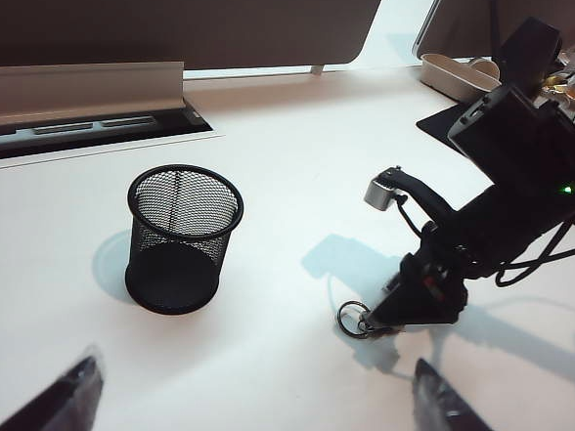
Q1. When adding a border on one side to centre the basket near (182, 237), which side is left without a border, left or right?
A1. right

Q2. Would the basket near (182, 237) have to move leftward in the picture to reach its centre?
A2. no

